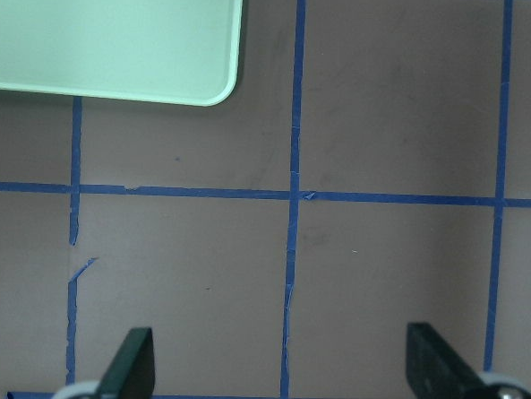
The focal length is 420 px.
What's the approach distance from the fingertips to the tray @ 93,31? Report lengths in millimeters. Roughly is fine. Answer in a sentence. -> The approach depth from the fingertips to the tray @ 93,31 is about 311 mm.
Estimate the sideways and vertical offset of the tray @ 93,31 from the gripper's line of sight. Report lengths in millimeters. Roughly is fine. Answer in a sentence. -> For a straight-on approach to the tray @ 93,31, shift the end effector 181 mm to the left and 193 mm up.
